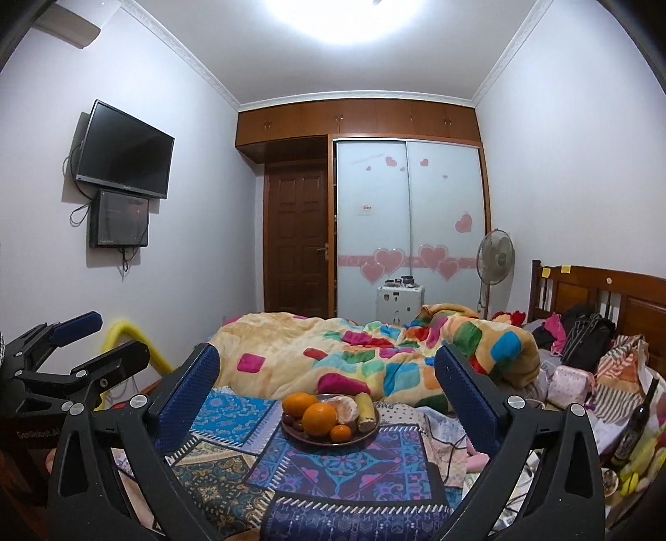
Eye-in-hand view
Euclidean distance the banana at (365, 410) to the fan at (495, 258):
1.73 m
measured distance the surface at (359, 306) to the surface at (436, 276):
0.77 m
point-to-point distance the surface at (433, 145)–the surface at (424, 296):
1.46 m
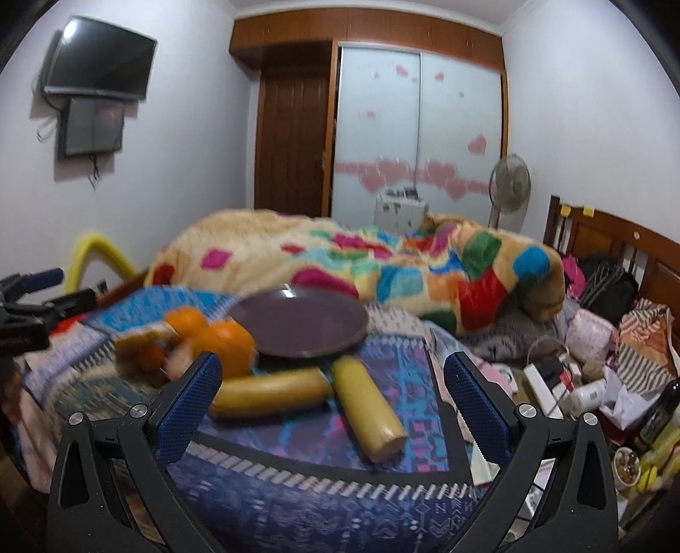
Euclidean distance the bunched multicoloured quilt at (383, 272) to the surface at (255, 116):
2.73 m
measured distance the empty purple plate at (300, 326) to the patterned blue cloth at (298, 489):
0.23 m
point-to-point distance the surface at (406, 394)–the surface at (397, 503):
0.12 m
